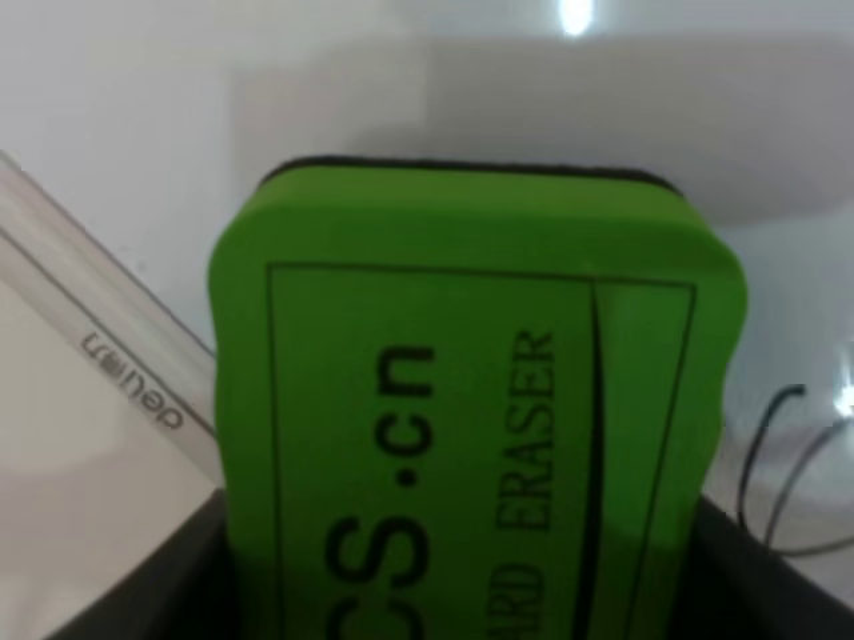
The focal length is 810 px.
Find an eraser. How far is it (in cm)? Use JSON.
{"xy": [469, 426], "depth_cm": 8.7}
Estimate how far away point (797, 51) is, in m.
0.12
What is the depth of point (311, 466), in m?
0.09
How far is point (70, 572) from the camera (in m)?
0.16
